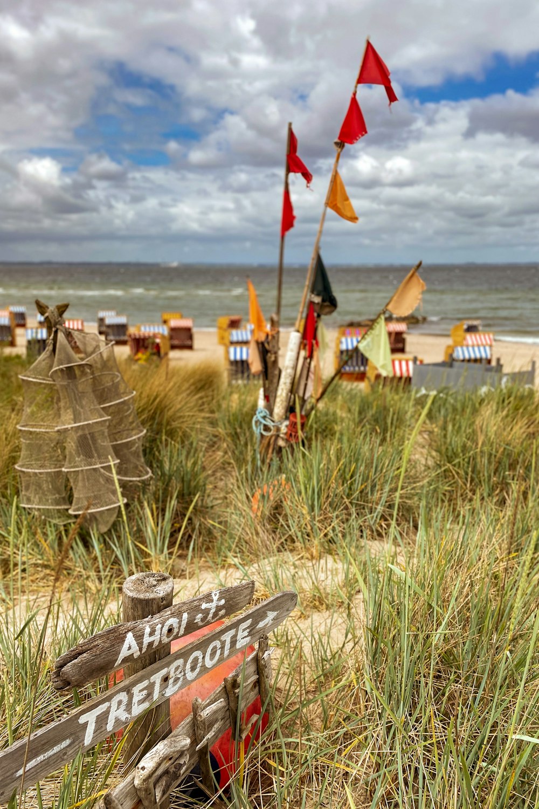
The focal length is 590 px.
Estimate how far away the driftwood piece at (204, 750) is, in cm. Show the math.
Opposite edges: (195, 697), (209, 793)
True size ≈ 31.5 cm
Size in pixels = √((209 - 195)² + (793 - 697)²) = 97 px
Depth = focal length · true size / size in pixels = 590 · 31.5 / 97 = 191.6 cm
